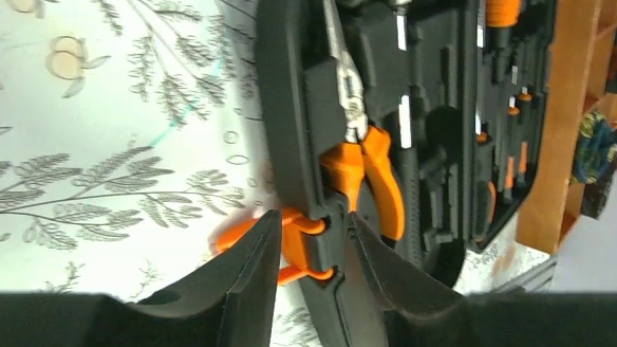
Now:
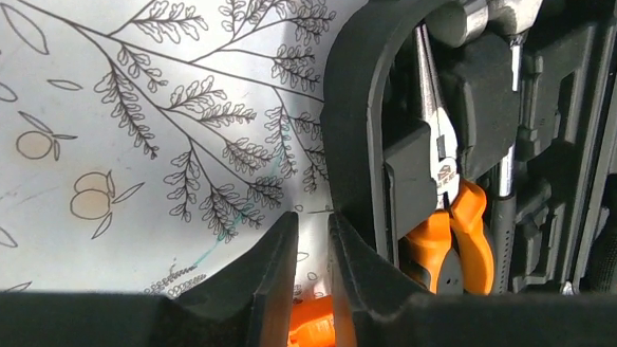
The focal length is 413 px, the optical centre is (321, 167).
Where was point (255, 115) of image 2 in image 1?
[201, 18]
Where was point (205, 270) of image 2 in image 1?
[160, 153]
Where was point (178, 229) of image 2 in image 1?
[137, 106]
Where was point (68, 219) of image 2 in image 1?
[45, 74]
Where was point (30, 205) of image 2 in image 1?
[15, 53]
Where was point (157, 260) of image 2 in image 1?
[119, 133]
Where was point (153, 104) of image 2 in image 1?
out of view
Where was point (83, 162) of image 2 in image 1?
[61, 25]
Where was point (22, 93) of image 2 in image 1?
out of view
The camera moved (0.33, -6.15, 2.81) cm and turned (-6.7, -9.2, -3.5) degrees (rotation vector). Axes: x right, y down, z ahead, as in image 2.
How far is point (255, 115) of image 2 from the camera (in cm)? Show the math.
In image 1: (201, 18)
Lens distortion: small
With the camera's turn undone = (201, 18) rotated by (6.7, 9.2, 3.5) degrees = (277, -39)
Disparity in y = -39 - 115 = -154 px
Pixels from centre = -39 - 167 = -206 px
Depth = (focal length * move down - pixels from centre * move ahead) / disparity = (413 * (-6.15) - (-206) * 2.81) / (-154) = (-2539.95 - (-578.86)) / (-154) = -1961.09 / (-154) = 12.7 cm
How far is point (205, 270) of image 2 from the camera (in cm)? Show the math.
In image 1: (160, 153)
Lens distortion: small
With the camera's turn undone = (160, 153) rotated by (6.7, 9.2, 3.5) degrees = (234, 98)
Disparity in y = 98 - 270 = -172 px
Pixels from centre = 98 - 167 = -69 px
Depth = (focal length * move down - pixels from centre * move ahead) / disparity = (413 * (-6.15) - (-69) * 2.81) / (-172) = (-2539.95 - (-193.89)) / (-172) = -2346.06 / (-172) = 13.6 cm
